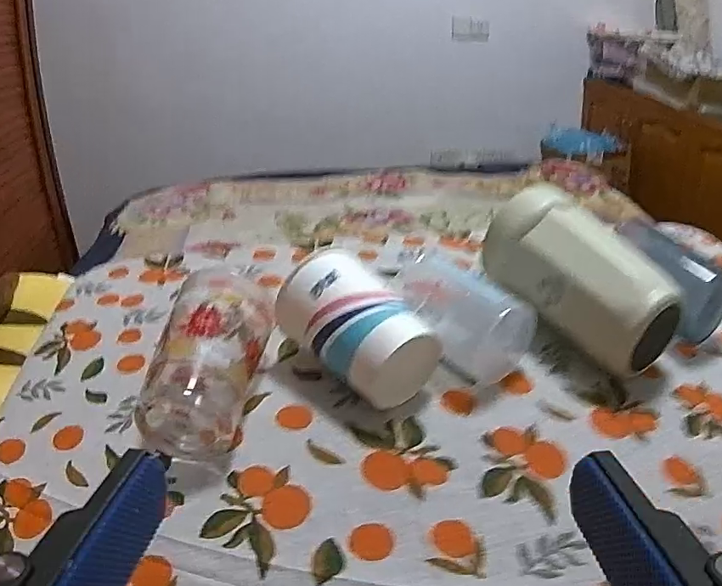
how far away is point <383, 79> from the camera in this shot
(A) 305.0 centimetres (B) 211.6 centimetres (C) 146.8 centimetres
B
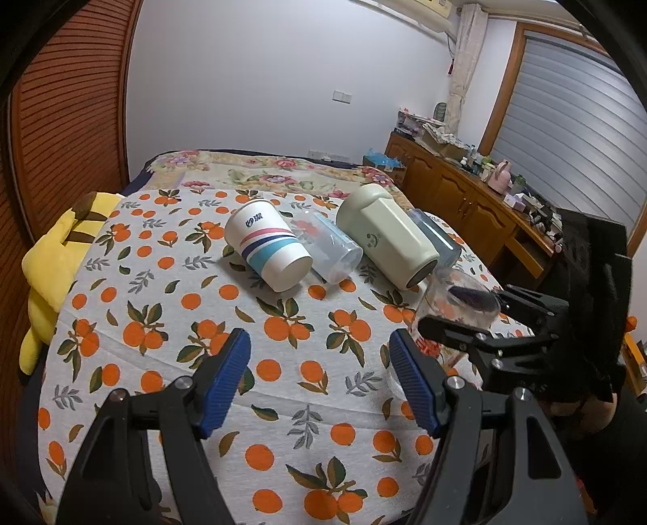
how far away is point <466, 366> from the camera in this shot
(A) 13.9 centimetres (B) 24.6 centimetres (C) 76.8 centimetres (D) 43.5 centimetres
B
